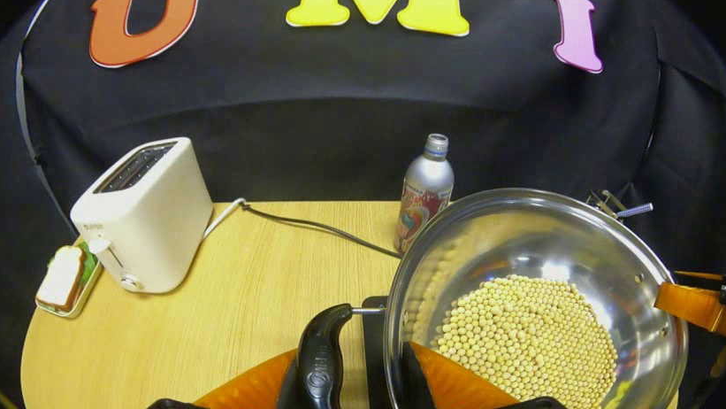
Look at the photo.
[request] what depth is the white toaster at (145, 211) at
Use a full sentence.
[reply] The camera sees the white toaster at (145, 211) at a depth of 0.248 m.
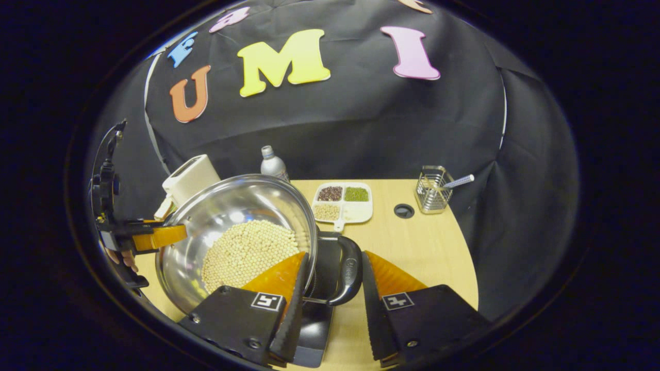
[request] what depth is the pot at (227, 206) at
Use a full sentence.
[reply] The camera sees the pot at (227, 206) at a depth of 0.241 m.
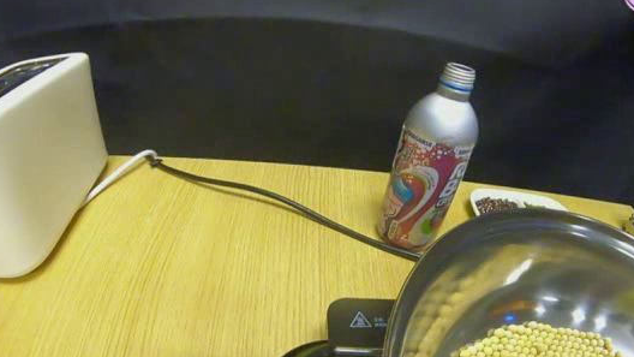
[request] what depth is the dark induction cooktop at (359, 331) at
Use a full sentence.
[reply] The camera sees the dark induction cooktop at (359, 331) at a depth of 0.193 m.
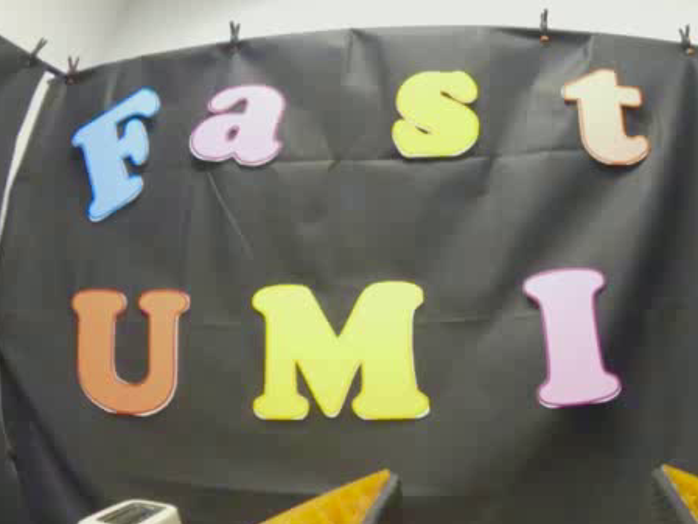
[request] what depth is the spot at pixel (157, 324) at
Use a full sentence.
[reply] The camera sees the spot at pixel (157, 324) at a depth of 1.069 m.
